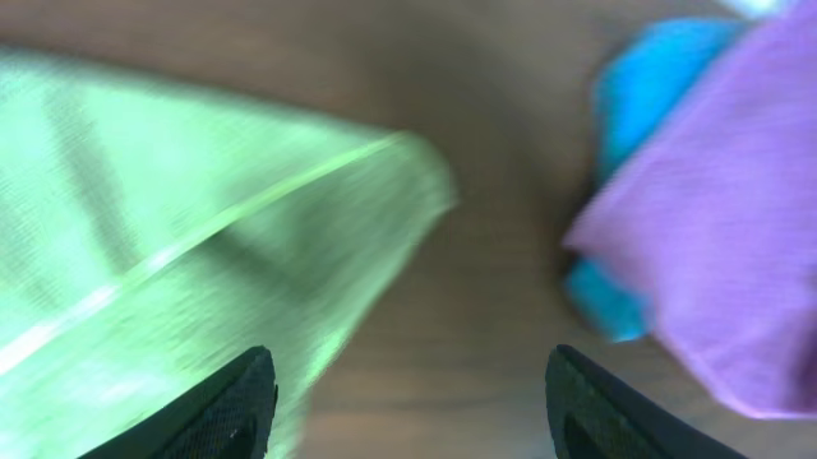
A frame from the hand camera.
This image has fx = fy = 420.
Starting at the middle of the photo, does the path to the purple cloth at x=696, y=227 head away from or towards the left border? Format: JSON
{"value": "away from"}

Sliding the blue cloth at x=645, y=83 straight sideways out of the frame, which way is the longer trip, right or left? Format: JSON
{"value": "left"}

